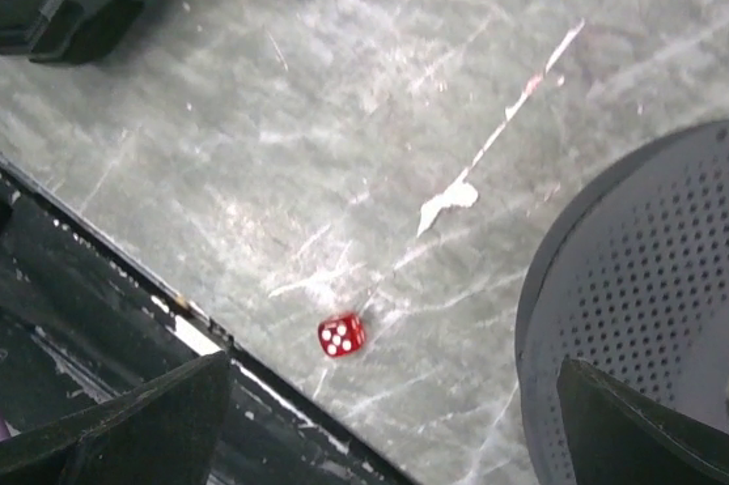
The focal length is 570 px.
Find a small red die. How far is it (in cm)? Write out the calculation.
Position in the image: (343, 328)
Opposite edges: (319, 341), (363, 329)
Apparent span = sqrt((363 - 319)^2 + (341 - 329)^2) = 46 px
Physical span ≈ 2.2 cm
Depth = focal length * physical span / apparent span = 570 * 2.2 / 46 = 27.3 cm
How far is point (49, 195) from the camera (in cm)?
29.2
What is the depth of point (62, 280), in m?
0.299
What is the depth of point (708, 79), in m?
0.239
